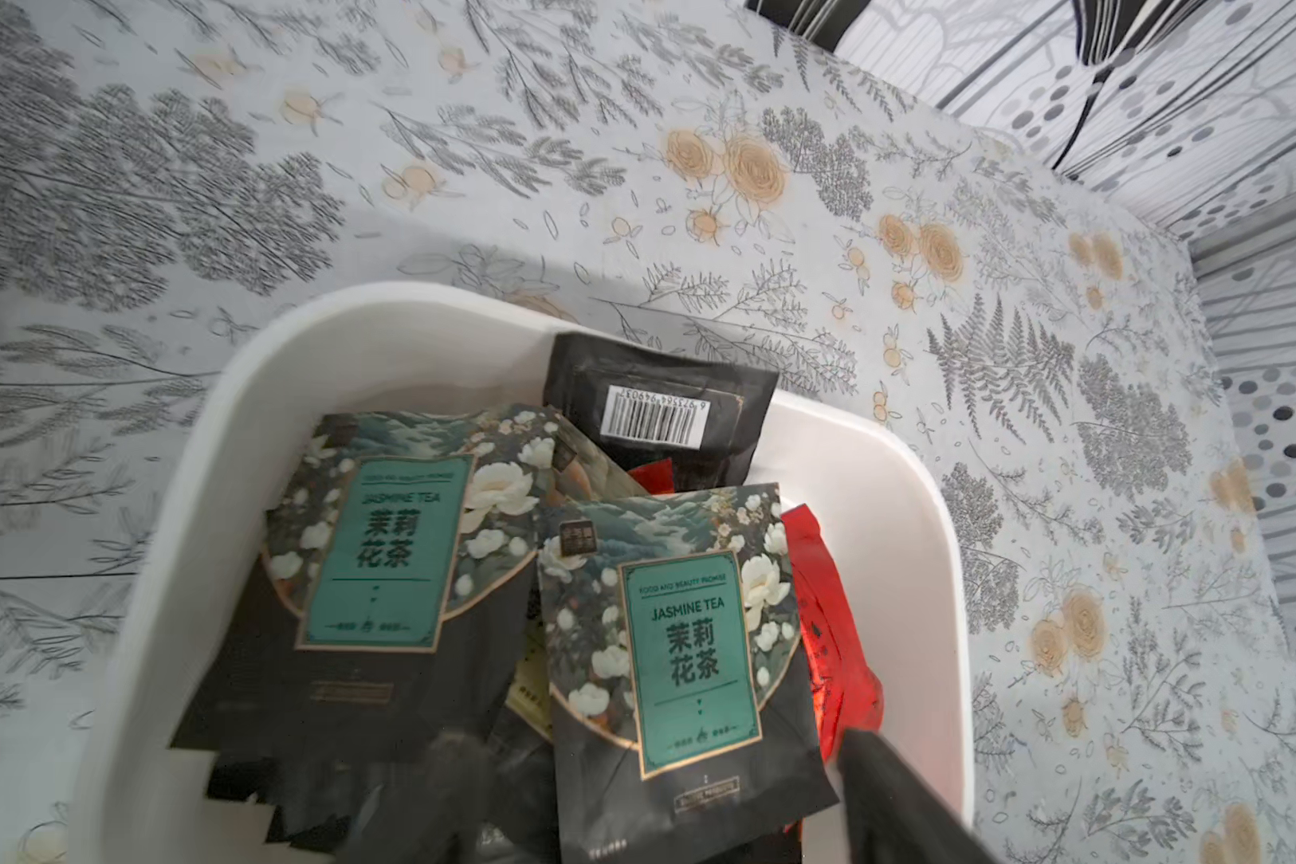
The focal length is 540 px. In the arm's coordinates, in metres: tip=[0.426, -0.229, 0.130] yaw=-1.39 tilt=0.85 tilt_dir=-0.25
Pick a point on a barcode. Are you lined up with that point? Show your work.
Barcode: pixel (654, 410)
Where the gripper would land if lowered straight down: (571, 717)
Gap right in the image ~ 0.025 m
Gap up in the image ~ 0.082 m
Image right, in the arm's axes = (cos(yaw), sin(yaw)) = (cos(-1.39), sin(-1.39)) = (0.180, -0.984)
Image up, in the arm's axes = (-sin(yaw), cos(yaw)) = (0.984, 0.180)
Move = gap right * image right + gap up * image up = 0.025 * (0.180, -0.984) + 0.082 * (0.984, 0.180) = (0.085, -0.010) m
New position = tip + move = (0.426, -0.229) + (0.085, -0.010) = (0.511, -0.239) m
Distance to move = sqrt(0.085**2 + (-0.010)**2) = 0.086 m
Lined up (within 0.02 m)? 0.086 >= 0.02, so no
